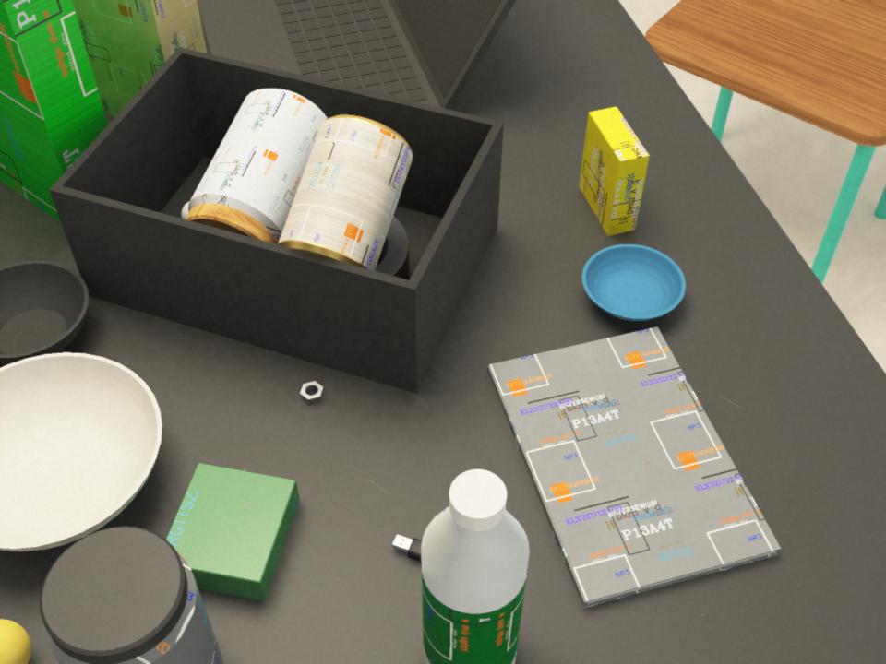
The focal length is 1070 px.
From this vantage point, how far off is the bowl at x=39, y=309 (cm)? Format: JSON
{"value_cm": 89.7}
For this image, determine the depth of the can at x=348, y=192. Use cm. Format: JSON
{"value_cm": 77.6}
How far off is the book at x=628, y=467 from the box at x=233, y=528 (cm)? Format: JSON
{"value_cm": 28.6}
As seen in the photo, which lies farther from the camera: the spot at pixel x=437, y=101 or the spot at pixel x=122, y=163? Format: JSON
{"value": "spot at pixel x=437, y=101"}
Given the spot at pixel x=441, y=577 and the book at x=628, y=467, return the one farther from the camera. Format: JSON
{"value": "book at x=628, y=467"}
